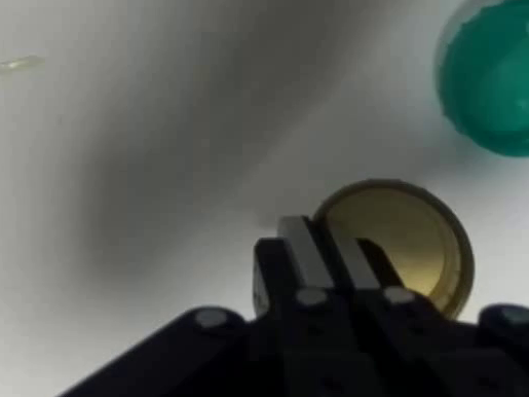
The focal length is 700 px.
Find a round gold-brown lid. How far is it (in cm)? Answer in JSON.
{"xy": [386, 212], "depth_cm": 17.3}
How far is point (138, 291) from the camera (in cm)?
19.4
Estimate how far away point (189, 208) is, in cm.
19.0
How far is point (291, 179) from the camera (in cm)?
18.8
